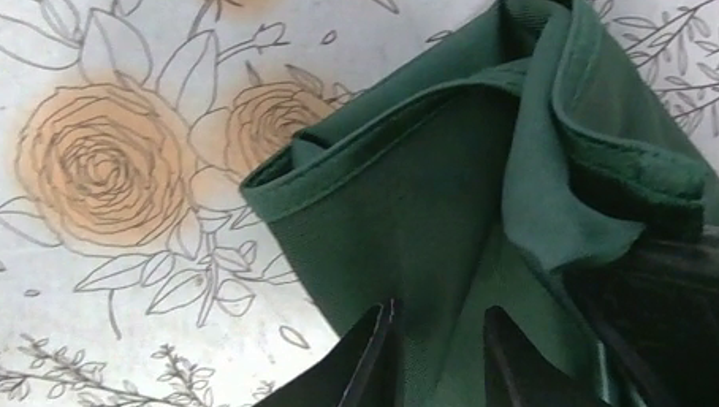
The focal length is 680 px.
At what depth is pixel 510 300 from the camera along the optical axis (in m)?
0.14

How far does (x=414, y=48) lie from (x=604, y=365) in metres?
0.08

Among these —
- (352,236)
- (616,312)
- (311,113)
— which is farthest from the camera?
(311,113)

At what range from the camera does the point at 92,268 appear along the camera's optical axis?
17.2cm

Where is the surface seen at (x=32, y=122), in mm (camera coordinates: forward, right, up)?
(163, -72, 18)

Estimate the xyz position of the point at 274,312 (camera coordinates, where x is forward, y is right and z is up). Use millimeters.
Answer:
(174, -21, -28)

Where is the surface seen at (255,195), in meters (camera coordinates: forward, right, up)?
(0.140, -0.020, 0.001)

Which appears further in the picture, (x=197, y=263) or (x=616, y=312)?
(x=197, y=263)

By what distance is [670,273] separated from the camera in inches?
3.81

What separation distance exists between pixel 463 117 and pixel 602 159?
3.4 cm

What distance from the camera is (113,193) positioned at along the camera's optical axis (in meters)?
0.17

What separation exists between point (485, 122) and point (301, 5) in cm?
5.3

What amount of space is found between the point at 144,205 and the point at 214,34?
0.142 ft

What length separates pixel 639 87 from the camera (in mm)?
132

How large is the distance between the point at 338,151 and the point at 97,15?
6.6 centimetres

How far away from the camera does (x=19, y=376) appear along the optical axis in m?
0.18

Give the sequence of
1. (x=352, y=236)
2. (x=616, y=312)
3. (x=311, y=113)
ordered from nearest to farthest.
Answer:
1. (x=616, y=312)
2. (x=352, y=236)
3. (x=311, y=113)

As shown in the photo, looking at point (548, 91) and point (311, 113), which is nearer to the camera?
point (548, 91)

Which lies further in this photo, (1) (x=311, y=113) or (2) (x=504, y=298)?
(1) (x=311, y=113)

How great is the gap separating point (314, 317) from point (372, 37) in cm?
7.0

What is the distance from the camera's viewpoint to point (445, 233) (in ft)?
0.46

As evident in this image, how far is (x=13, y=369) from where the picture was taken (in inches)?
7.01

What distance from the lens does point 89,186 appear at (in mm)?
167
